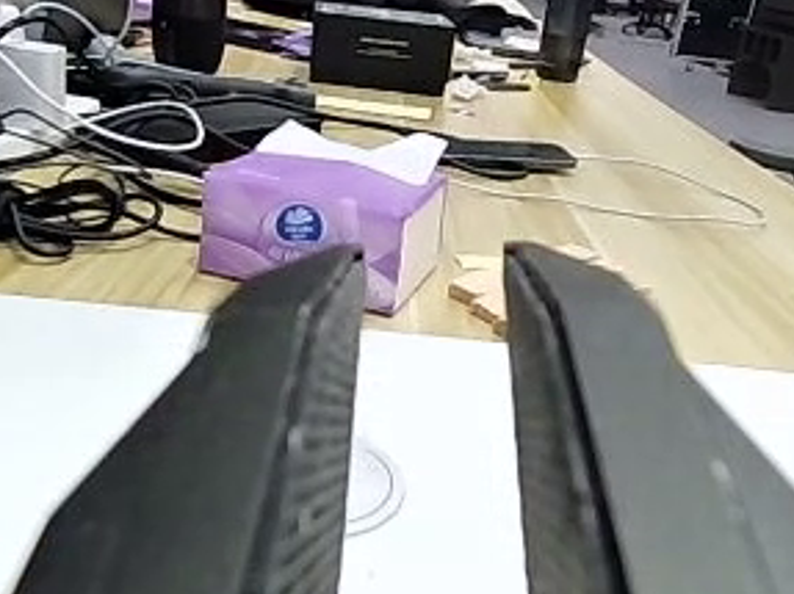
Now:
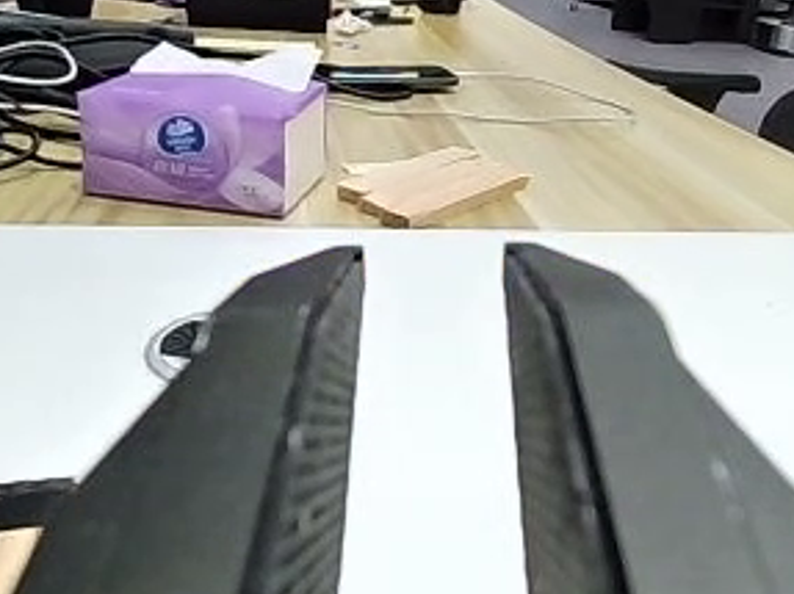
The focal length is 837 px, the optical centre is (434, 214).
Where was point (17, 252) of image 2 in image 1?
[130, 341]
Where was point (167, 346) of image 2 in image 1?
hidden
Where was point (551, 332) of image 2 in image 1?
on the gripper
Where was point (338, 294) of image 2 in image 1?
on the gripper
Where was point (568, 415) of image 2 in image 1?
on the gripper
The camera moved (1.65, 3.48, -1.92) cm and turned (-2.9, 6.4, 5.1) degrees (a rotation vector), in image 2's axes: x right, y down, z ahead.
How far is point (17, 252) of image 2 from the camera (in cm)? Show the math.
Same point in image 1: (130, 341)
Lens distortion: small
Corrected for the turn = (130, 341) rotated by (2.9, -6.4, -5.1) degrees = (33, 335)
Parallax in y = 335 − 252 = 83 px
Pixels from centre = 335 − 214 = 121 px
Depth = (focal length × move down − pixels from centre × move ahead) ÷ parallax = (837 × 3.48 − 121 × (-1.92)) ÷ 83 = (2912.76 − (-232.32)) ÷ 83 = 3145.08 ÷ 83 = 37.9 cm
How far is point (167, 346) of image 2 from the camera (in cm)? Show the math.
Same point in image 1: hidden, so can't triangulate
Depth by eye ≈ 32.2 cm
